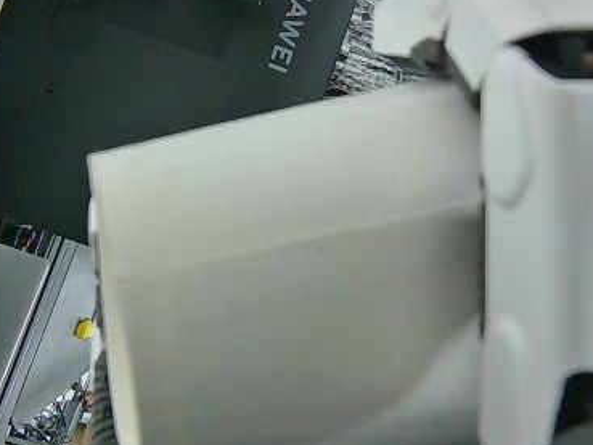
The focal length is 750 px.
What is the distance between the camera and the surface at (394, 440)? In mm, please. 101 millimetres.
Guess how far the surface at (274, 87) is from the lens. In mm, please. 684 millimetres.
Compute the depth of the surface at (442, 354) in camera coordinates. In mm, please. 99 millimetres.
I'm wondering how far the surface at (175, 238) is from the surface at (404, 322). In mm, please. 31 millimetres.
